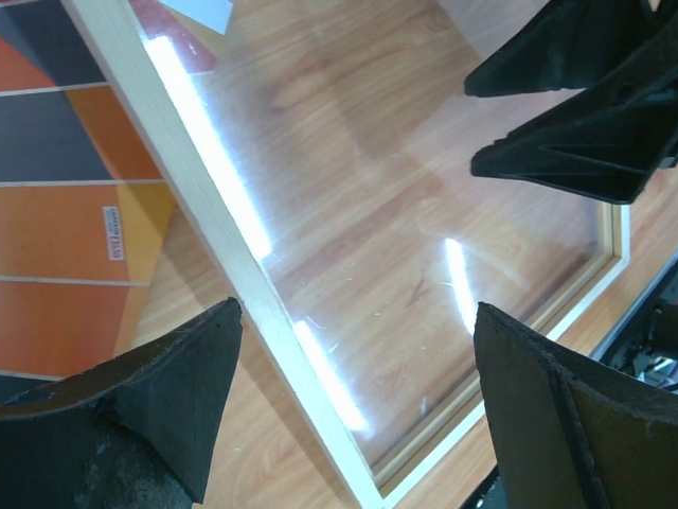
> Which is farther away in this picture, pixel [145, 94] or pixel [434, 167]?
pixel [434, 167]
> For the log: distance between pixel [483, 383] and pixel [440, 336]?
roughly 20.8 cm
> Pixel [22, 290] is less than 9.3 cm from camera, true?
no
